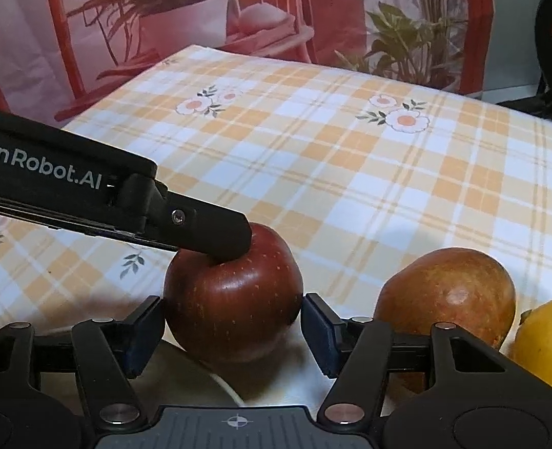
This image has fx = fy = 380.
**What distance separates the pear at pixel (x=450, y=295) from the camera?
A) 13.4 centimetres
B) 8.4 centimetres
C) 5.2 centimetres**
A

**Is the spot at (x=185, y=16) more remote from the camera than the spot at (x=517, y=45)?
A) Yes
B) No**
B

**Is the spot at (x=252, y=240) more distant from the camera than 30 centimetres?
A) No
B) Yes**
A

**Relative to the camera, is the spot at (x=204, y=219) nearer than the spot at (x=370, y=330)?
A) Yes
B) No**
B

